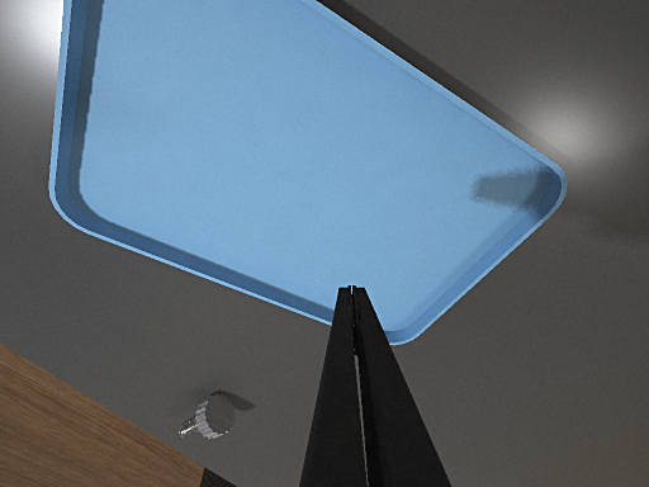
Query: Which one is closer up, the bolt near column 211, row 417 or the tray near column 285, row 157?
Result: It's the tray.
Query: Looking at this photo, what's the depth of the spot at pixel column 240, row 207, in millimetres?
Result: The depth is 217 mm.
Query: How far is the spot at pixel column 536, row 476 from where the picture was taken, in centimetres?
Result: Its depth is about 46.9 cm.
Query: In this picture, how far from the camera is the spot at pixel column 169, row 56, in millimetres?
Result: The depth is 168 mm.
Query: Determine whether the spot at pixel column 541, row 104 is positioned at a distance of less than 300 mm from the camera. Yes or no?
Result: Yes
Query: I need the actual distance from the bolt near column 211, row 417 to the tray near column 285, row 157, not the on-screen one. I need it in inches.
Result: Best guess: 10.6 in.
